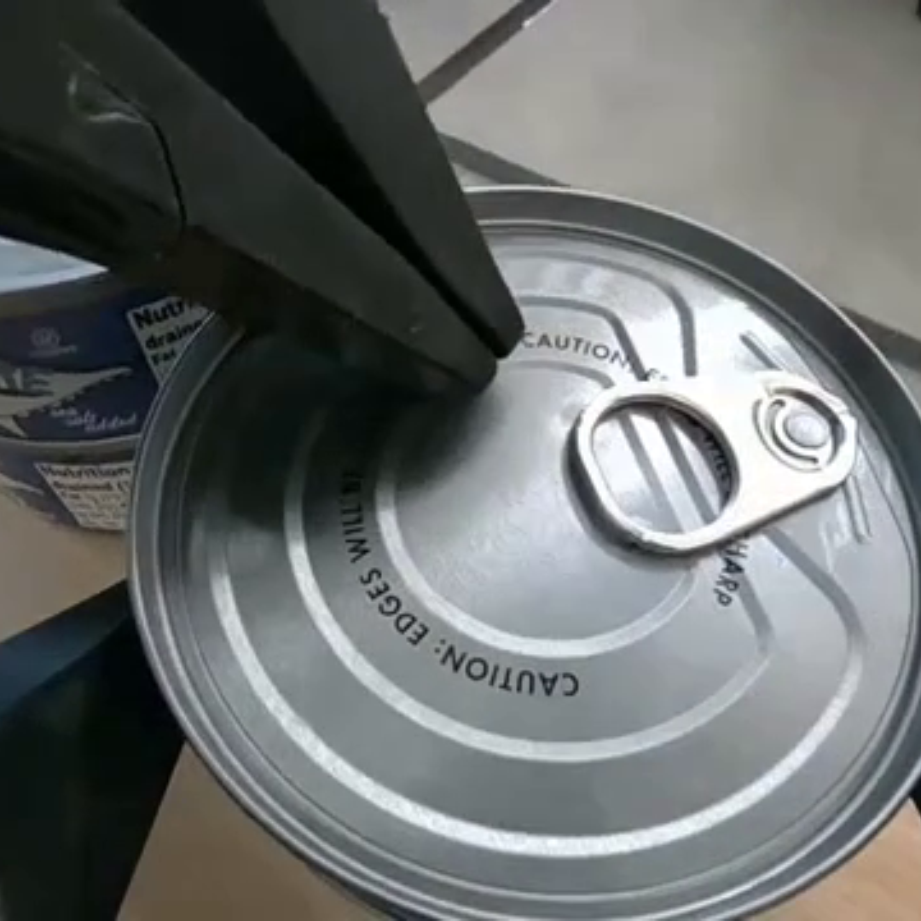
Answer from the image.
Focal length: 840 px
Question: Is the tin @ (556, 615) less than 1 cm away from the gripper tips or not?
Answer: no

